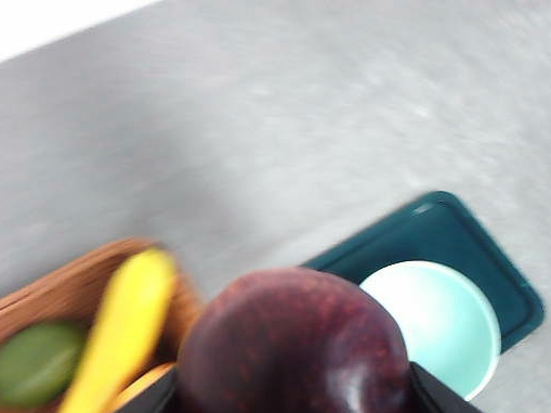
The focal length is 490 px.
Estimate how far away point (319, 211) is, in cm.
48.9
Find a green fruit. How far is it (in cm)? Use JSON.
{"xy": [31, 362], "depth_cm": 36.3}
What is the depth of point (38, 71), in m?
0.521
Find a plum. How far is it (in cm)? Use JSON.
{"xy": [296, 390], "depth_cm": 9.0}
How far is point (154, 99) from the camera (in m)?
0.521
